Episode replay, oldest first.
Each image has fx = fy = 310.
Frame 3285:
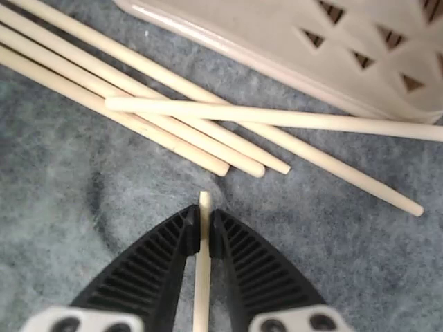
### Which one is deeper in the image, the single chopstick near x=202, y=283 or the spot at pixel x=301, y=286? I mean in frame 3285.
The single chopstick near x=202, y=283.

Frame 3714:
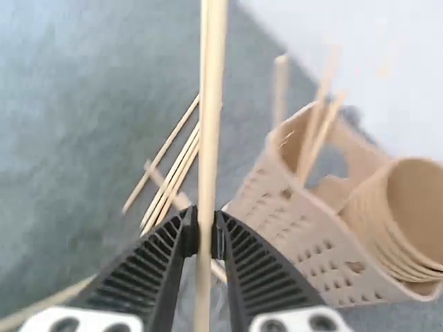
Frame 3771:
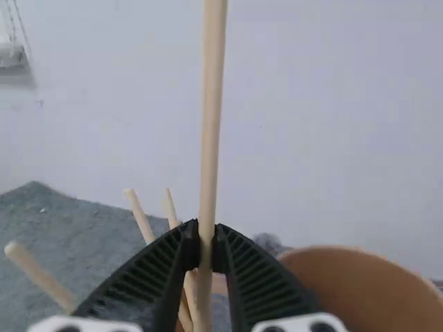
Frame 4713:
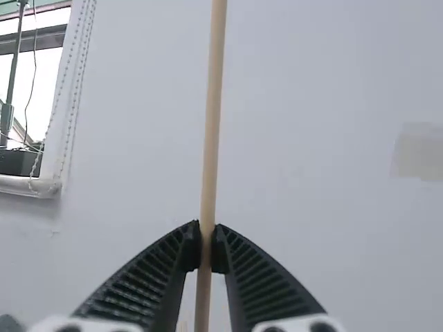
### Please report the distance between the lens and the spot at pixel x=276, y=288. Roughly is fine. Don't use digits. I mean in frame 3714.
Nine centimetres.

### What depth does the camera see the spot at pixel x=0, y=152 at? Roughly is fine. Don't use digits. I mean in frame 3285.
Twelve centimetres.

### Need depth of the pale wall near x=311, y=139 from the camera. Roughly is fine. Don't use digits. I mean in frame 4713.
Thirty-eight centimetres.

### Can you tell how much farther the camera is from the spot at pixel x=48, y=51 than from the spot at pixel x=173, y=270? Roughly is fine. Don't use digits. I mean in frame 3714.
Thirty-one centimetres.

